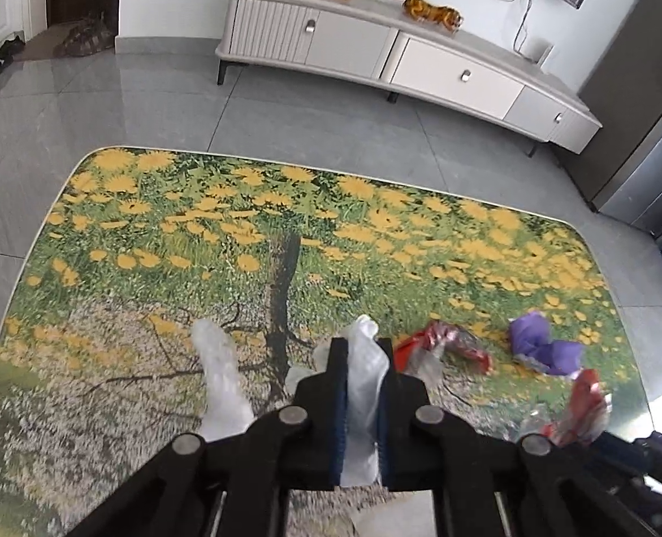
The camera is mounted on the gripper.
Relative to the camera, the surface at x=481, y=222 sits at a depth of 0.332 metres.
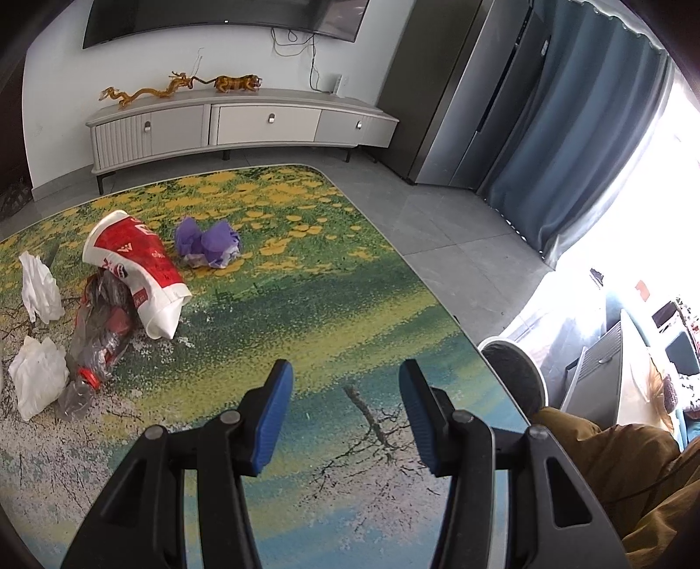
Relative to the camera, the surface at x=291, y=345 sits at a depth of 0.182 metres.
